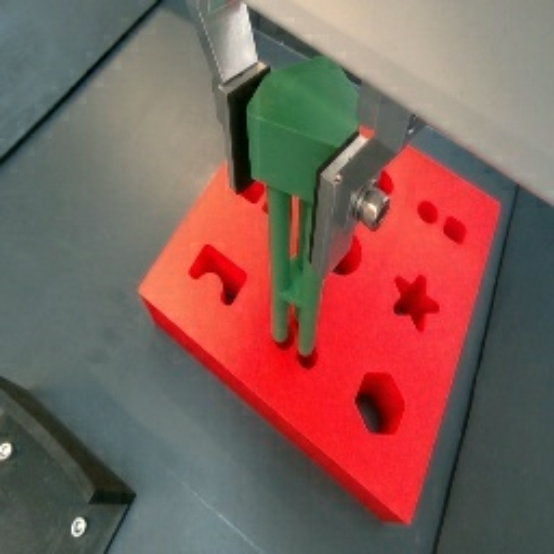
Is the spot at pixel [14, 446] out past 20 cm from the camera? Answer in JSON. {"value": true}
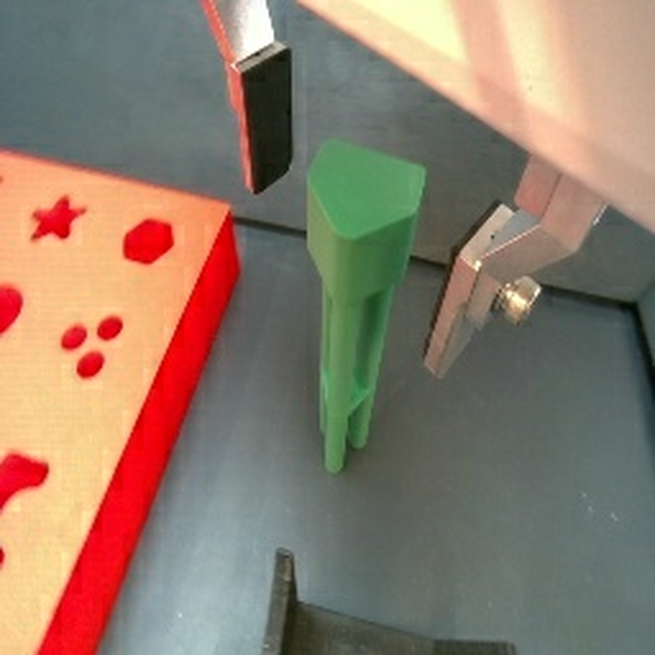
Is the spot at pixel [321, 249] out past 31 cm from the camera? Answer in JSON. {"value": false}
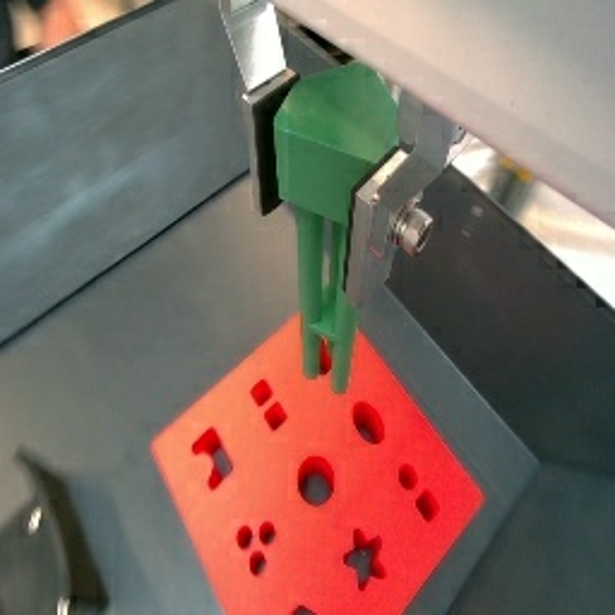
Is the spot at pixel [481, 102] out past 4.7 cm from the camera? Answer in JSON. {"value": true}
